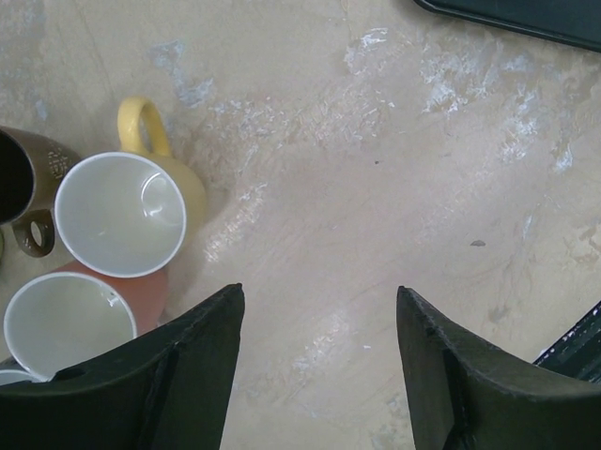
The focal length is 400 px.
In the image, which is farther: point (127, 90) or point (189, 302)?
point (189, 302)

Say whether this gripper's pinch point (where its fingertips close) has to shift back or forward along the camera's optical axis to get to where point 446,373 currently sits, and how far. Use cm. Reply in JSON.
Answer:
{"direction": "back", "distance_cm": 6.9}

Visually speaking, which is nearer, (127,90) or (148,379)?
(148,379)

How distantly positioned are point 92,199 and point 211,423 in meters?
0.211

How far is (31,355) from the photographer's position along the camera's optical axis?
28.5 centimetres

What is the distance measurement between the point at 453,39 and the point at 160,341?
34.9 centimetres

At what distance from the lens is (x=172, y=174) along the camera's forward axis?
270 mm

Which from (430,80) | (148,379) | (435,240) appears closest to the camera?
(148,379)

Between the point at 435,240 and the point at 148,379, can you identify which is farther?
the point at 435,240

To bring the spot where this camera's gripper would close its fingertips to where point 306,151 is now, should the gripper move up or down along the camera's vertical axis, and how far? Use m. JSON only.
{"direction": "up", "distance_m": 0.090}

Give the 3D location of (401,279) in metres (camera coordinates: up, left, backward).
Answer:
(-0.052, -0.097, -0.378)

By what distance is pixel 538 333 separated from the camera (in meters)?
0.387

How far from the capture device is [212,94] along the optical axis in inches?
13.79

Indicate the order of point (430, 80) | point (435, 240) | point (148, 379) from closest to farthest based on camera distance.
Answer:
point (148, 379) → point (430, 80) → point (435, 240)

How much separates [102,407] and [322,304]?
326mm

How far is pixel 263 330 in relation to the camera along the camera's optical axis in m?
0.388

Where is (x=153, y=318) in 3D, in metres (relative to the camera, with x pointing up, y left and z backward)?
(-0.071, 0.111, -0.318)

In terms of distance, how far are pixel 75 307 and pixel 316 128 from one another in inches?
9.32

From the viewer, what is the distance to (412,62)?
0.343 meters

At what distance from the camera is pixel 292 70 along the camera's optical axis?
0.346m

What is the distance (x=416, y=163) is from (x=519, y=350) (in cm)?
22.2

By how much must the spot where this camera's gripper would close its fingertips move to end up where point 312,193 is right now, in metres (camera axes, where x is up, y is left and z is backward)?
(0.054, -0.004, -0.216)

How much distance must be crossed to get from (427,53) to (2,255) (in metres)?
0.410

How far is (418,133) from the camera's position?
35.3cm

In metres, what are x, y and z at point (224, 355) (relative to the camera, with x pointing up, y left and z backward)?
(-0.040, 0.023, -0.126)

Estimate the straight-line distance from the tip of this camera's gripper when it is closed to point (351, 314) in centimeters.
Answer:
24.7

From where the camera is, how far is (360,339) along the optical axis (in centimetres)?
38.9
